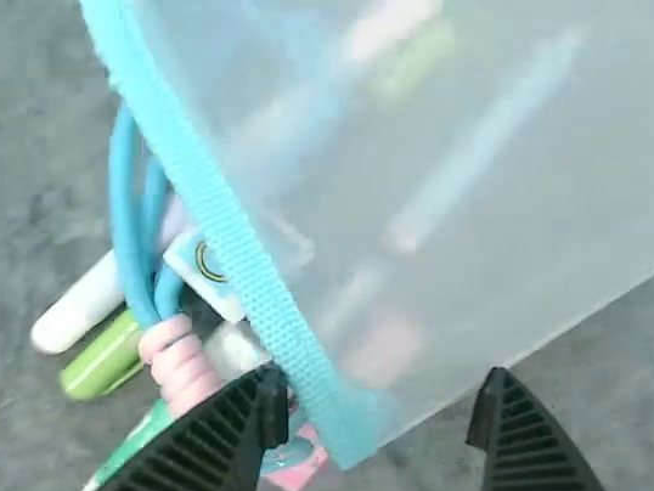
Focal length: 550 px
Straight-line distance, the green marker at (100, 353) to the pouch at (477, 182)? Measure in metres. About 0.115 metres.
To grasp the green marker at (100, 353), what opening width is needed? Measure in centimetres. My estimate is 1.4 centimetres.
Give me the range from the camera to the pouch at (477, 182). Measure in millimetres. Roughly 157 millimetres.
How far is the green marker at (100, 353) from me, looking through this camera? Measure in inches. About 5.8 inches from the camera.
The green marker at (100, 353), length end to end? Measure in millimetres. It measures roughly 26 millimetres.
